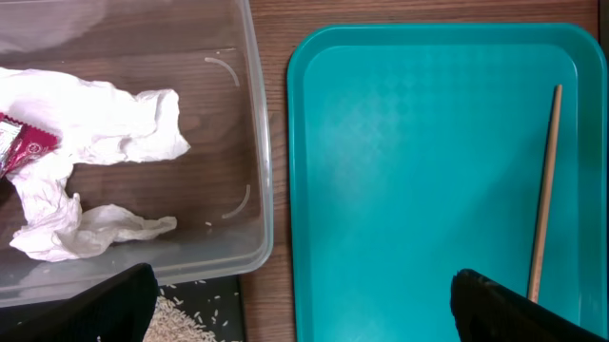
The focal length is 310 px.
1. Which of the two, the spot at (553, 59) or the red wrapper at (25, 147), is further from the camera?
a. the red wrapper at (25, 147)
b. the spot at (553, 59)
b
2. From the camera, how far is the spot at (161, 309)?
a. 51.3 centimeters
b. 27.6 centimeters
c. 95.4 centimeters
b
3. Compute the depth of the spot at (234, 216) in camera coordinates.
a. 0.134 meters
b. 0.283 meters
b
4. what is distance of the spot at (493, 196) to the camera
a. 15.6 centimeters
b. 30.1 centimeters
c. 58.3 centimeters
b
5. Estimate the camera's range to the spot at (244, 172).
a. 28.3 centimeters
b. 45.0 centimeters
a
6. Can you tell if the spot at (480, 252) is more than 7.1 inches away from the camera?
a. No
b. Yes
b
